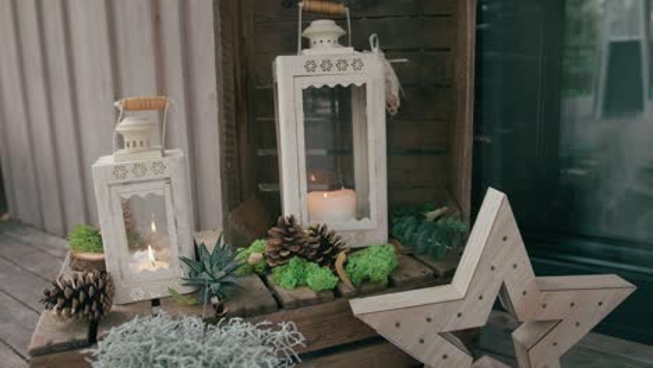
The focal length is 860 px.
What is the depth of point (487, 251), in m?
1.087
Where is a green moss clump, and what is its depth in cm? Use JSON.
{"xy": [304, 275], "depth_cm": 119.1}
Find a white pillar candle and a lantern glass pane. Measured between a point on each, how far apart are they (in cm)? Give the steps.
White pillar candle: pixel (331, 207), depth ~ 126.2 cm
Lantern glass pane: pixel (336, 154), depth ~ 126.2 cm
Gap in the image plane ~ 7.9 cm
Depth gap = 126.2 - 126.2 = 0.0 cm
Total distance = sqrt(gap in the image plane**2 + depth gap**2) = sqrt(7.9**2 + 0.0**2) = 7.9 cm
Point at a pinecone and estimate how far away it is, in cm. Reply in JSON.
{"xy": [80, 294], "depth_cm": 109.0}
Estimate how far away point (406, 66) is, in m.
1.418
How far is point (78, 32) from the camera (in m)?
1.831
